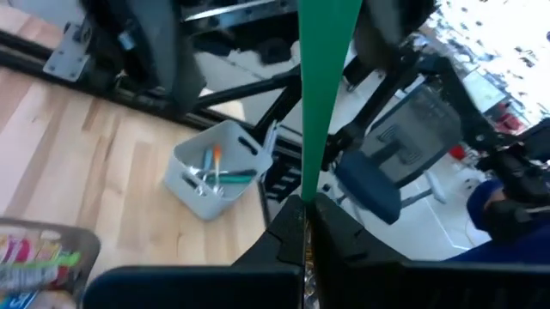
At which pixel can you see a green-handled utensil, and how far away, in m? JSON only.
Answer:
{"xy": [320, 94], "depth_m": 0.078}

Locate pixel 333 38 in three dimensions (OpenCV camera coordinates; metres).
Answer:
(0.014, -0.030, 0.069)

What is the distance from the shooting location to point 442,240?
318.4 cm

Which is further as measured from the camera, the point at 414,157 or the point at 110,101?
the point at 414,157

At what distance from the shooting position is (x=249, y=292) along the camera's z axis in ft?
0.119

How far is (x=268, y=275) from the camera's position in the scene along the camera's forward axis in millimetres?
35

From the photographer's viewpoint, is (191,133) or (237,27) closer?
(237,27)

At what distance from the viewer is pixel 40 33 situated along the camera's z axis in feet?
1.789

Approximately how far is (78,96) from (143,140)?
139 mm

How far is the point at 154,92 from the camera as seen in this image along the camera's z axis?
0.616 metres

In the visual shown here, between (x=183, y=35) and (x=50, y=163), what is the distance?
0.411 m

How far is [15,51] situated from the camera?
1.591ft

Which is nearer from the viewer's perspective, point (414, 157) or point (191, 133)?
point (191, 133)

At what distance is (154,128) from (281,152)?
341 millimetres

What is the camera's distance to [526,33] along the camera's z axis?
12.453ft

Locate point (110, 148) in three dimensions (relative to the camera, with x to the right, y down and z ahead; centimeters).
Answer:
(-29.6, -1.6, 49.1)

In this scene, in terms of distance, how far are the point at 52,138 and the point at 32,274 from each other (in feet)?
0.915

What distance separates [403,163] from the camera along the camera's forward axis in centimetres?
196.4

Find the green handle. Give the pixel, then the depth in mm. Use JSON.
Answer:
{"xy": [307, 190], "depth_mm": 99}
